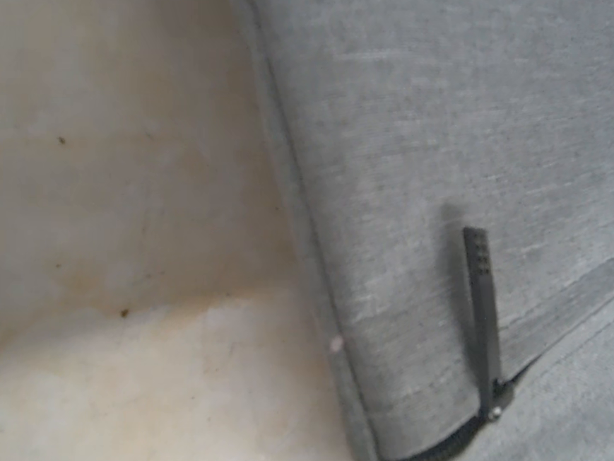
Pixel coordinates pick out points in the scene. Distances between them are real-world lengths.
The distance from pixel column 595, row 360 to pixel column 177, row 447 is 5 inches.
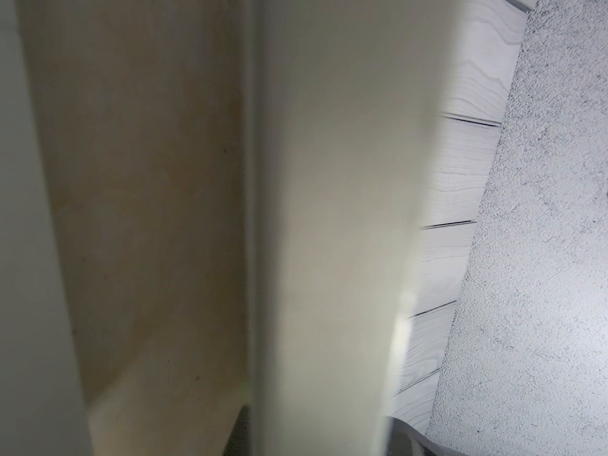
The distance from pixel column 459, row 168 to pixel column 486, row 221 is 4 inches.
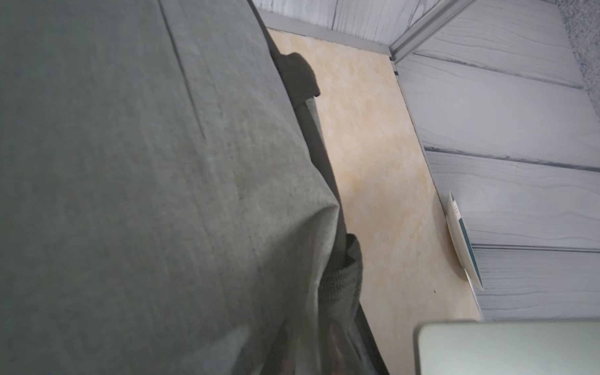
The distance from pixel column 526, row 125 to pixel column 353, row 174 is 14 inches.
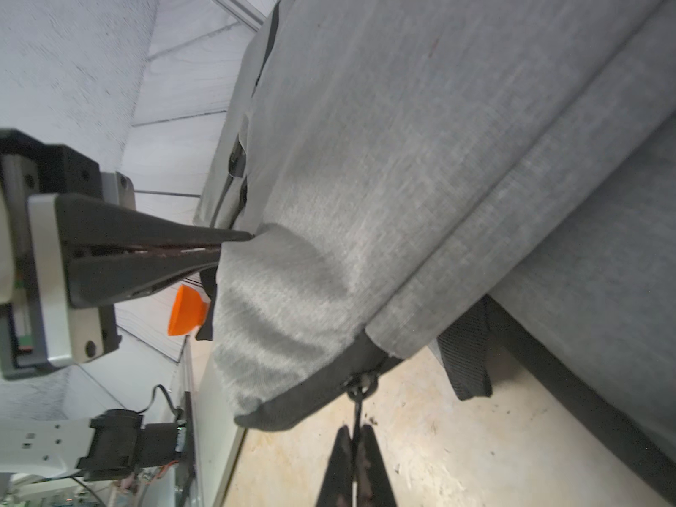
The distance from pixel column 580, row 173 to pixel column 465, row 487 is 5 inches.
